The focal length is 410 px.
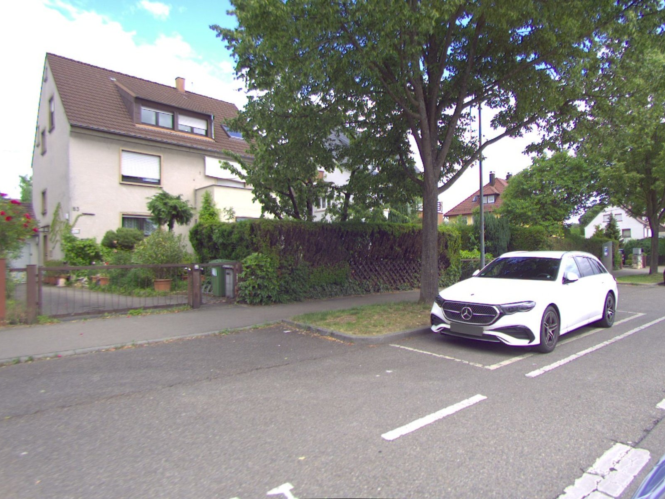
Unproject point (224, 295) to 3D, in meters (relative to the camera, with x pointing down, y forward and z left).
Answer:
(1.15, 10.99, 2.84)

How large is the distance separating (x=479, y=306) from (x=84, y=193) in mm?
18486

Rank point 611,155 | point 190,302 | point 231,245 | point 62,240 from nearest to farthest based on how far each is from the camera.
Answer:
point 190,302 < point 231,245 < point 62,240 < point 611,155

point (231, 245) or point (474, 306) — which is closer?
point (474, 306)

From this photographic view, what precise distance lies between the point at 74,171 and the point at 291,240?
1286 centimetres

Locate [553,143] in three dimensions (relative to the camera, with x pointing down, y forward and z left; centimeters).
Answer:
(-256, 1011, -557)

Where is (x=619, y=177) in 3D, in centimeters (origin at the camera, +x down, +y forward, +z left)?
(-360, 2087, -1497)

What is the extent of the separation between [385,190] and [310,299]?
160 inches

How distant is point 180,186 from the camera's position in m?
21.6

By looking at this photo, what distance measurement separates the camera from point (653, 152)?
21209 mm

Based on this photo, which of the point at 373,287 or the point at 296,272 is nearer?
the point at 296,272

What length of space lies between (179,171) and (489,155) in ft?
52.8

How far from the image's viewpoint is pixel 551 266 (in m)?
8.82

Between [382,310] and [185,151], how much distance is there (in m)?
16.7

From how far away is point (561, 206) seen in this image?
21.4 meters

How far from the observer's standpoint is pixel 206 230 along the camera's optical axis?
12800 millimetres

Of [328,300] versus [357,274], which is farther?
[357,274]

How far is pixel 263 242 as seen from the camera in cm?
1058

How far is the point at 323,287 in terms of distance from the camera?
11748 mm

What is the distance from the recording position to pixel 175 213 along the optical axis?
49.4 feet

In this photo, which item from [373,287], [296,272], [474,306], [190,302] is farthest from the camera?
[373,287]

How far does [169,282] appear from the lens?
1237 centimetres

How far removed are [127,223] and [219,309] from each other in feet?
42.8
